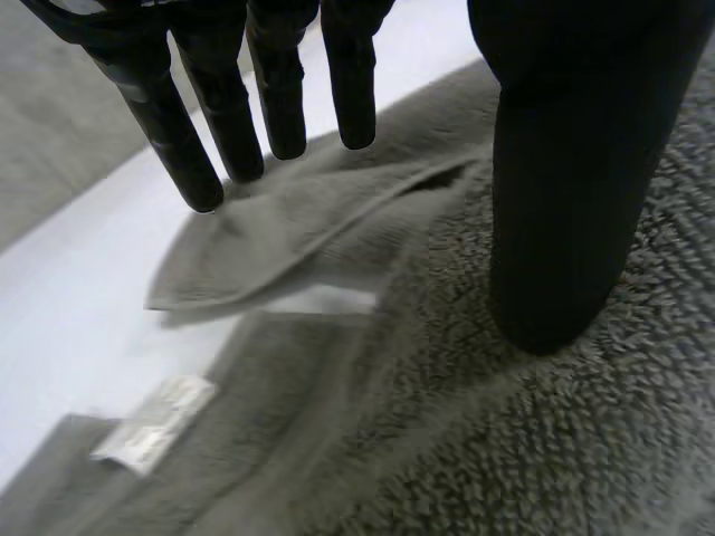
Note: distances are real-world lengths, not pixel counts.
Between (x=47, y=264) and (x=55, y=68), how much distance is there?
0.895ft

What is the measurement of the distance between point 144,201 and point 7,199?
7.77 inches

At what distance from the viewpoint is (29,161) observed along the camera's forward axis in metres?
0.558

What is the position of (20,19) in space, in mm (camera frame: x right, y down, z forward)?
(-409, -306, 529)

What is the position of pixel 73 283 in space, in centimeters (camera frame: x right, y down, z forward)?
(-27.8, 1.1, 42.5)

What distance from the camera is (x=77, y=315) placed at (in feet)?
1.237

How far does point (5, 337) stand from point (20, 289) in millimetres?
79

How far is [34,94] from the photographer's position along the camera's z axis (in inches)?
21.67

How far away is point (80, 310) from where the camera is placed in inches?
15.00

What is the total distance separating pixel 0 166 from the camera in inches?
21.21

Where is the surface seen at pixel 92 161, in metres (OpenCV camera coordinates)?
(-0.374, -0.155, 0.611)

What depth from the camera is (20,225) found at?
562 mm

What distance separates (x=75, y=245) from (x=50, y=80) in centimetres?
24.2

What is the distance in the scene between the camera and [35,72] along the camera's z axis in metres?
0.547

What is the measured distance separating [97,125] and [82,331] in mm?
384

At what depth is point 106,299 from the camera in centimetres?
38.0

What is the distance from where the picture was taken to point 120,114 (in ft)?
2.055

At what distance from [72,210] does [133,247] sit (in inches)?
8.24

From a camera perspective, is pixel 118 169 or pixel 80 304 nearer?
pixel 80 304
